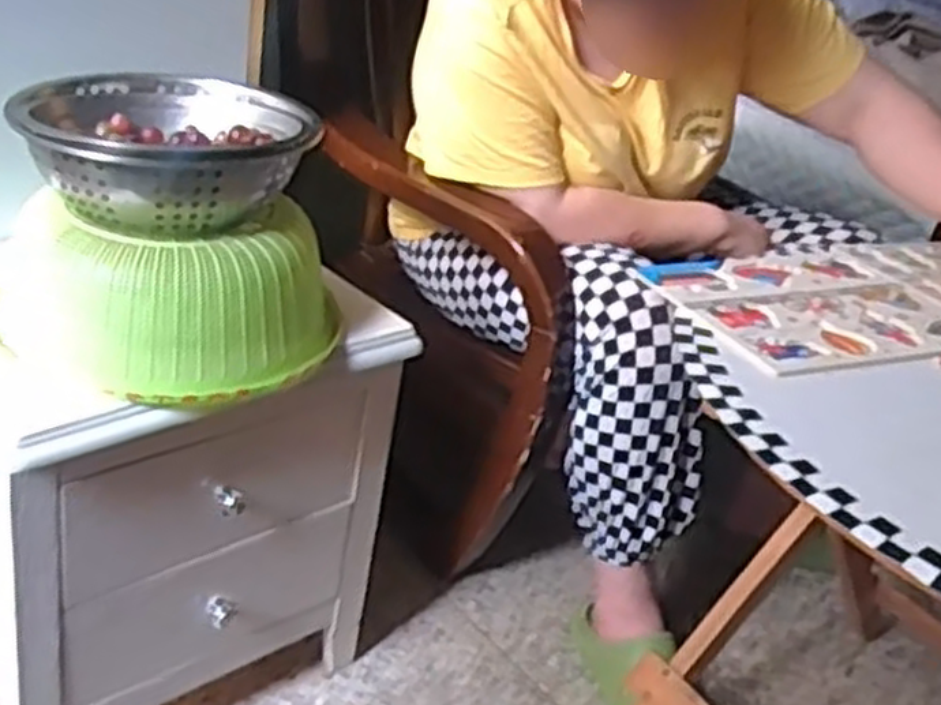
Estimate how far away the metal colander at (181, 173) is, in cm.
96.7
